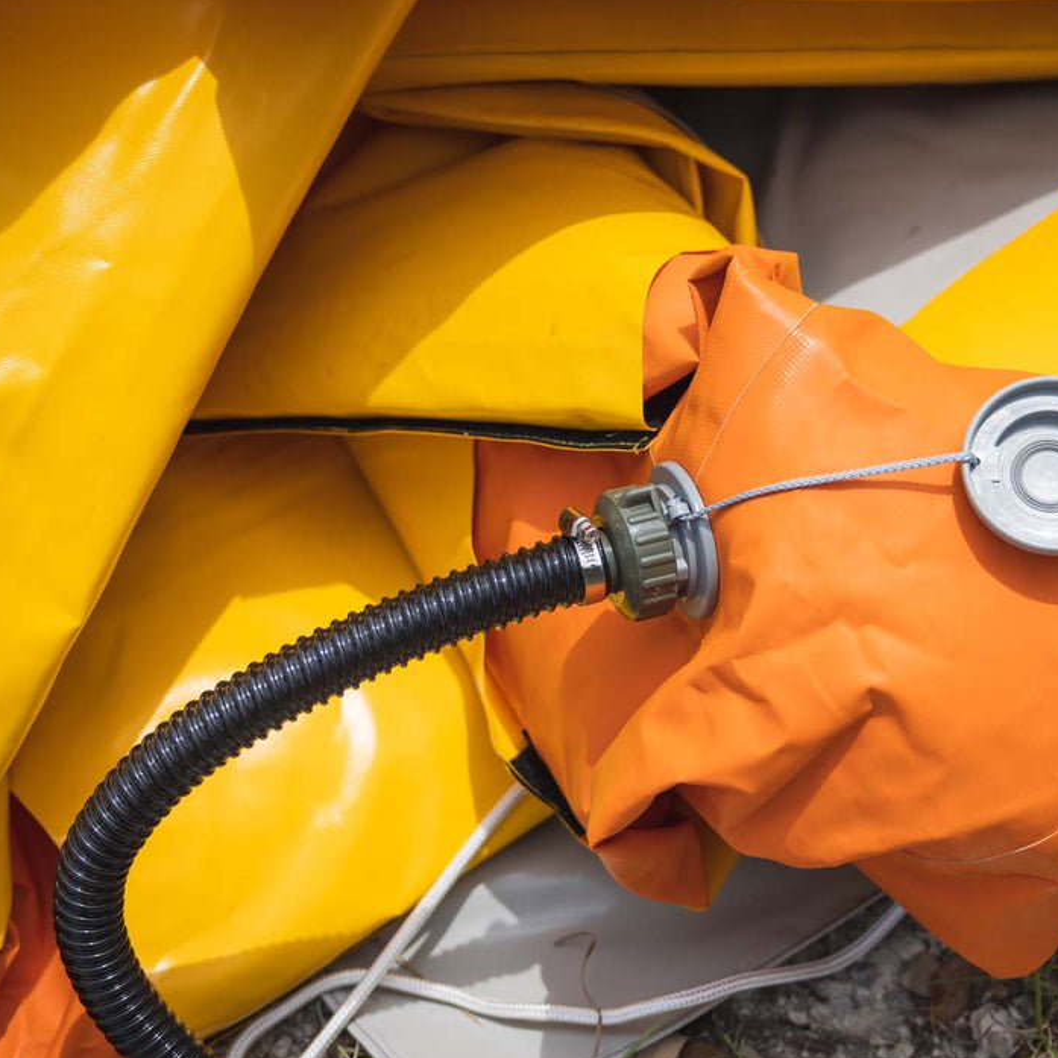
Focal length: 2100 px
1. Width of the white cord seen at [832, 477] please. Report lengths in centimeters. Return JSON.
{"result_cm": 0.4}
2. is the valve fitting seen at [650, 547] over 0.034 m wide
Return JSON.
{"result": true}
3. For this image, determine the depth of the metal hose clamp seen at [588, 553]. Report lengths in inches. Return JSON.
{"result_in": 34.8}
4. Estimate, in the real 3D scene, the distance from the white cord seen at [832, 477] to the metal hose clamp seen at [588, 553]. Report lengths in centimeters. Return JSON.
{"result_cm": 10.9}
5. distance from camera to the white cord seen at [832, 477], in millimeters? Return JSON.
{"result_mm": 851}
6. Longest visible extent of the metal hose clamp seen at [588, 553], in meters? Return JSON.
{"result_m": 0.041}
